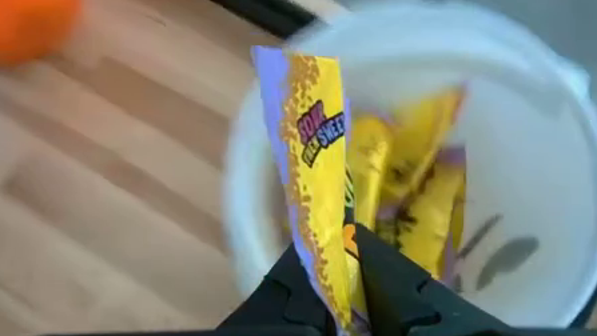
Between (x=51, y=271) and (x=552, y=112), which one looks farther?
(x=51, y=271)

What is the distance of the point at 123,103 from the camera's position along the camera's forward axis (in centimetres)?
28.9

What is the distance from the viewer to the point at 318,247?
0.245ft

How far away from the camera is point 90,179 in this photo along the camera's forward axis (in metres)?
0.280

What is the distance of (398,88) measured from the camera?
0.197 metres

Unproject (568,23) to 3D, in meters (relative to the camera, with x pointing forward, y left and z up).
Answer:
(1.207, -0.761, 0.409)

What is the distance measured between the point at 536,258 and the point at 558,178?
3.7cm

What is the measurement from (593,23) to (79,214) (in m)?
1.417

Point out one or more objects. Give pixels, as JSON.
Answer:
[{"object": "glossy yellow packet", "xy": [317, 168]}]

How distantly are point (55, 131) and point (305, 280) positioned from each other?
0.890 feet

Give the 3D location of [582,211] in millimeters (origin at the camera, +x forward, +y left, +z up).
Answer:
(171, -114, -17)

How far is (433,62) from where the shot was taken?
0.189 metres

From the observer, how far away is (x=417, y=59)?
188mm

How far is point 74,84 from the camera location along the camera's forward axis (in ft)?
0.957

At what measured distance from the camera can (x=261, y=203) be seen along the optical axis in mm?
167

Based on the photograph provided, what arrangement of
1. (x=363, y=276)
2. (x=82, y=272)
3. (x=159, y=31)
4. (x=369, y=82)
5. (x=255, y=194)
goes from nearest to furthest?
(x=363, y=276), (x=255, y=194), (x=369, y=82), (x=82, y=272), (x=159, y=31)

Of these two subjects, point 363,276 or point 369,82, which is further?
point 369,82

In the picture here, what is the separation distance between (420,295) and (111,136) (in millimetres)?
263
